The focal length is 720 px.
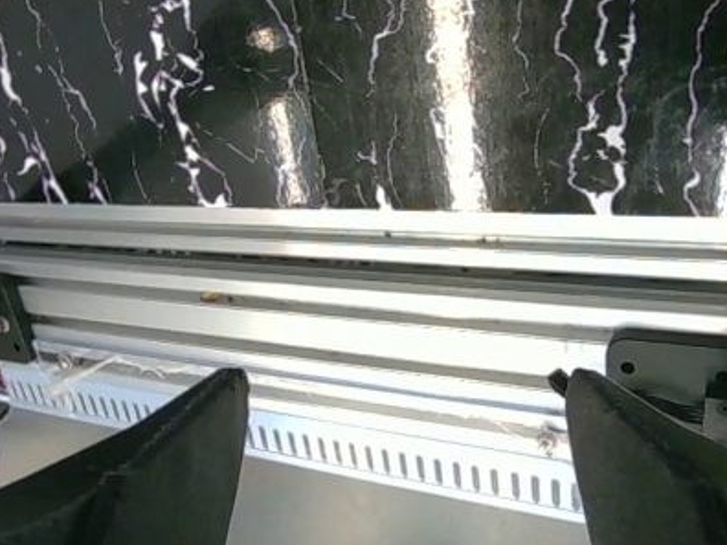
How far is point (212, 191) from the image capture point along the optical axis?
402mm

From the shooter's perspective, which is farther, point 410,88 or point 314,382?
point 314,382

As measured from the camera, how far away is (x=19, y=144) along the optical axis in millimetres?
461

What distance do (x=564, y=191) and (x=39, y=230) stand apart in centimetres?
35.3

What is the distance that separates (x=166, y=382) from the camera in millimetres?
489

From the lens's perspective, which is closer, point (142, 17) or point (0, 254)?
point (142, 17)

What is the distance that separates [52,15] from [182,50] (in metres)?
0.089

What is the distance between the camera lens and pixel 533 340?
343mm

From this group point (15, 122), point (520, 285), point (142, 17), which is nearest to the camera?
point (520, 285)

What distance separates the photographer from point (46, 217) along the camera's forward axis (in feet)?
1.569

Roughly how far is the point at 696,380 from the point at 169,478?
0.874 feet

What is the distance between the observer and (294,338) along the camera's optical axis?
1.371 ft

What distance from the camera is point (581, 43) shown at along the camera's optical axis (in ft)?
0.921

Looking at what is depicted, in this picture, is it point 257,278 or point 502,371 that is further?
point 257,278

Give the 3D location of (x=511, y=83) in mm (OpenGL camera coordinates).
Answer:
(62, 80, -300)

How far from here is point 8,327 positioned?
534 millimetres

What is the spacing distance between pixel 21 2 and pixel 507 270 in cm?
30.6

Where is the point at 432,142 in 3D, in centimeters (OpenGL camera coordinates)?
(3.2, 5.9, -32.8)

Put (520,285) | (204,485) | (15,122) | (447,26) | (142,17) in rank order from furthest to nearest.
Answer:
(15,122) → (142,17) → (520,285) → (447,26) → (204,485)

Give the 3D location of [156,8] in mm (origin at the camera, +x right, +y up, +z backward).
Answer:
(-103, 133, -371)

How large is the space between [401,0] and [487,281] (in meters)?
0.136

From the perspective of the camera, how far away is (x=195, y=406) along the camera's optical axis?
0.387 ft

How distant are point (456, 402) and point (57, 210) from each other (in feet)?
0.923
